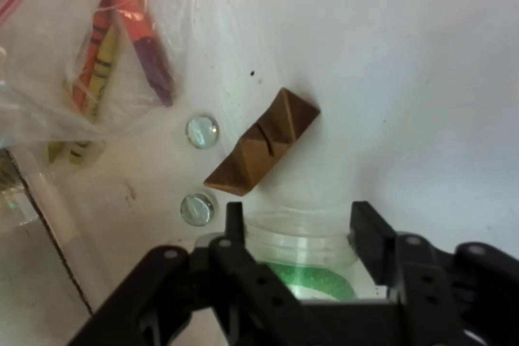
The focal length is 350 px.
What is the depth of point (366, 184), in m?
0.175
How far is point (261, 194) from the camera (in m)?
0.193
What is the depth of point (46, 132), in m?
0.118
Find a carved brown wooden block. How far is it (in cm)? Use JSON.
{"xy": [264, 144], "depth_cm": 16.6}
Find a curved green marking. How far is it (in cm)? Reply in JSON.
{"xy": [309, 276], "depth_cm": 19.2}
